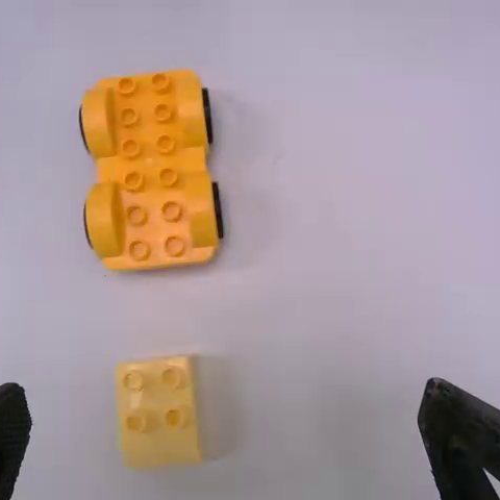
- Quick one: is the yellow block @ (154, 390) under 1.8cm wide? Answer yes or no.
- no
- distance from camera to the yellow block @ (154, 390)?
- Approximately 17.5cm.
